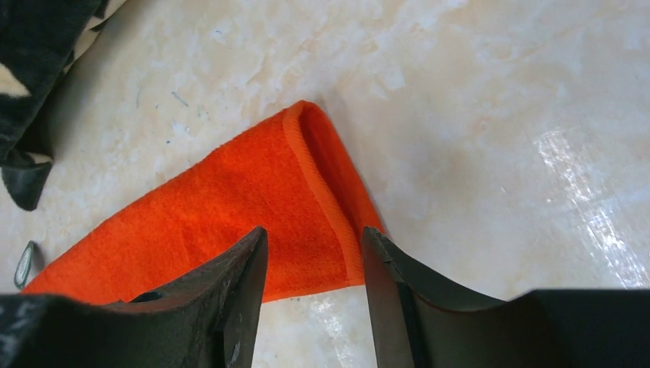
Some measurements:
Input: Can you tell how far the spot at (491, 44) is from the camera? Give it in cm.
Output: 18.1 cm or so.
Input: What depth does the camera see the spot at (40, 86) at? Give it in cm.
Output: 28.9 cm from the camera.
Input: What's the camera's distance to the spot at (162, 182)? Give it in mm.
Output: The depth is 298 mm.
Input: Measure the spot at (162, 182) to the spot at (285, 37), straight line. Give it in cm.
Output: Somewhere around 16.8 cm.
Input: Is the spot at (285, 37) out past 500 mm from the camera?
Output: no
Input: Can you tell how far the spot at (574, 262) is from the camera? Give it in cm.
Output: Around 17.0 cm.
